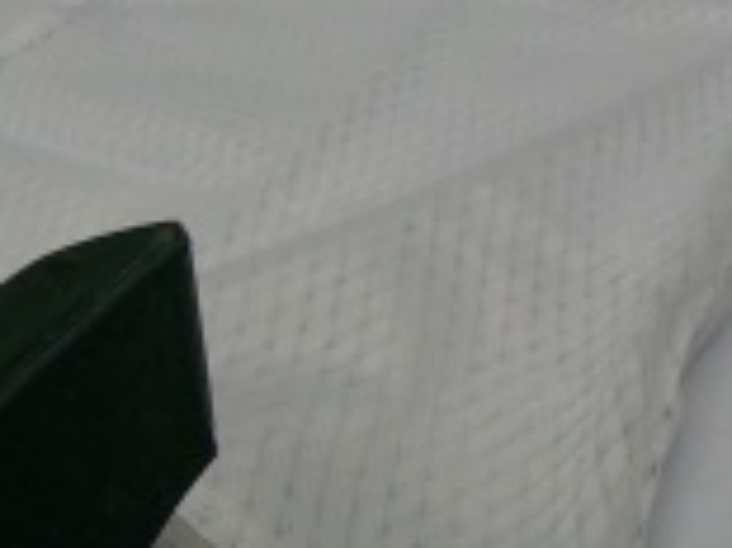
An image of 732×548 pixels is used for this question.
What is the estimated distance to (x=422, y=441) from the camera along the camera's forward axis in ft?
0.69

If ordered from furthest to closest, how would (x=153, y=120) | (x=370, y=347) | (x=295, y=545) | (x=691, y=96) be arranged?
(x=153, y=120) > (x=691, y=96) > (x=370, y=347) > (x=295, y=545)

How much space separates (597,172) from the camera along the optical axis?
26.3cm

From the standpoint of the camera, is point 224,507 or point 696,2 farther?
point 696,2

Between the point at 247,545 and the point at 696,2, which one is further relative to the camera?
the point at 696,2

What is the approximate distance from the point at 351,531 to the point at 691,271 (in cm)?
9.5

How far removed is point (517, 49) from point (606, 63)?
1.17 inches

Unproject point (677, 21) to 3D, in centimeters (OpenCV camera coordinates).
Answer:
(9.7, -7.9, 30.7)

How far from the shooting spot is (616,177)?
259 mm

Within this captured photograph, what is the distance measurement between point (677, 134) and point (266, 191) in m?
0.11

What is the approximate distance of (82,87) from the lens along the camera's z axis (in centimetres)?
34.5

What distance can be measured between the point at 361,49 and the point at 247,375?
0.13m

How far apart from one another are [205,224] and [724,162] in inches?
5.33

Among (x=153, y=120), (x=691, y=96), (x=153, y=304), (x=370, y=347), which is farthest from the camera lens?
(x=153, y=120)

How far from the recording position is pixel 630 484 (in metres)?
0.19

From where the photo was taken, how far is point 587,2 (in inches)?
12.78

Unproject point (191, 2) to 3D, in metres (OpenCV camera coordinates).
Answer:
(-0.058, -0.094, 0.373)

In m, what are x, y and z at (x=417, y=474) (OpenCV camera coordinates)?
(0.011, 0.039, 0.206)

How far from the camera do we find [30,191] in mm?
308

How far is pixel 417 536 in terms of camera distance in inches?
7.72

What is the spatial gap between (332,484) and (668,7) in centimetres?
19.3

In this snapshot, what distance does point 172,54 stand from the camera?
0.35 meters

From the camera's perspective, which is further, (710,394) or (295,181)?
(295,181)
